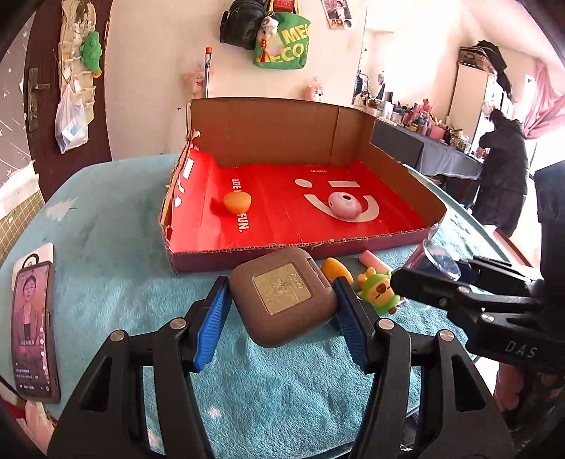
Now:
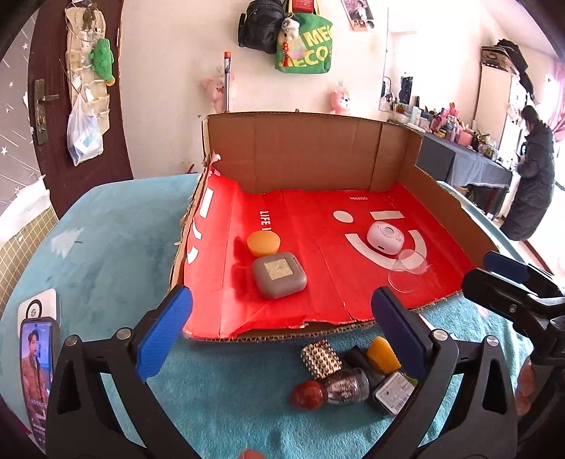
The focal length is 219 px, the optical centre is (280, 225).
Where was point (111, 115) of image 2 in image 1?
[96, 106]
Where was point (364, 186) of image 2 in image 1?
[324, 161]
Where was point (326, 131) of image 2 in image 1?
[290, 113]
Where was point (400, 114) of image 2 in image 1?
[373, 108]
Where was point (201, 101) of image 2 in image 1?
[181, 95]
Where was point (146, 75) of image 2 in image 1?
[130, 68]
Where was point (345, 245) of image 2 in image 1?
[305, 203]
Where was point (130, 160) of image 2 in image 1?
[111, 151]
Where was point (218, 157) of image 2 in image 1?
[198, 133]
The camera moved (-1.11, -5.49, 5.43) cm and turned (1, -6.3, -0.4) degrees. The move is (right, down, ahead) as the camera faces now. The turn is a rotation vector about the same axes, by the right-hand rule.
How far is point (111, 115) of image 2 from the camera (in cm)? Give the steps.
In image 1: (96, 106)
Lens distortion: too large to triangulate
Depth ≈ 84.9 cm
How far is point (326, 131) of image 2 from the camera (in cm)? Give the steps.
In image 1: (290, 113)
Lens distortion: too large to triangulate
Depth ≈ 31.4 cm
